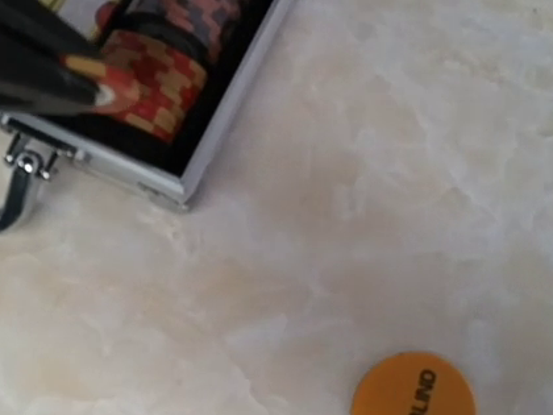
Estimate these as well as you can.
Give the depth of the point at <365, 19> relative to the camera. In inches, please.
Around 11.3 in.

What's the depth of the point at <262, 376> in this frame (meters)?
About 0.242 m.

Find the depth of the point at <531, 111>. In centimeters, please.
Roughly 28.9 cm.

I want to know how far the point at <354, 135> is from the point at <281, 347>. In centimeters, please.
Somewhere around 9.0 cm.

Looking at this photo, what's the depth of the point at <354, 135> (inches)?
I'd estimate 10.7 in.

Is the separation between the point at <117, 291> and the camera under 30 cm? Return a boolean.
True

